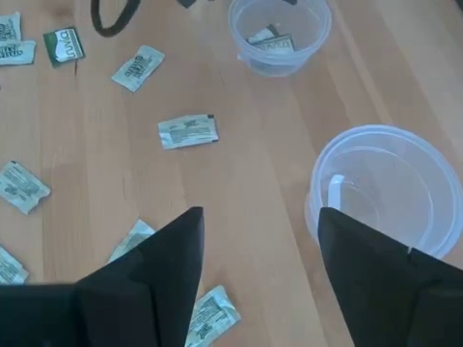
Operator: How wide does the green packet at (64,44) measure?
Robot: 4.0 centimeters
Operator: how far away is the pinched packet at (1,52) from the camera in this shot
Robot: 37.2 centimeters
